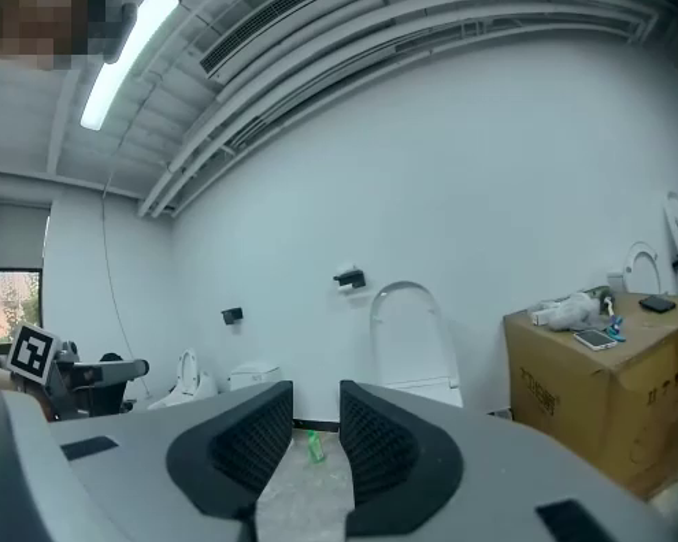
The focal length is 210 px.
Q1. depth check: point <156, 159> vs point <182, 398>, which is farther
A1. point <156, 159>

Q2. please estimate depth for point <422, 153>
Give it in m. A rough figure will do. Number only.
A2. 1.2

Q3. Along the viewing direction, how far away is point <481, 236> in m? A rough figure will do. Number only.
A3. 1.1

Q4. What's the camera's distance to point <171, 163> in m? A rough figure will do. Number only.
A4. 1.5

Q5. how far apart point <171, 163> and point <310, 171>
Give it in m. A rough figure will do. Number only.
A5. 1.4

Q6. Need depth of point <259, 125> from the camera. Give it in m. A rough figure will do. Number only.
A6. 1.6

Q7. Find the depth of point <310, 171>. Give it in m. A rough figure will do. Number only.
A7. 1.5

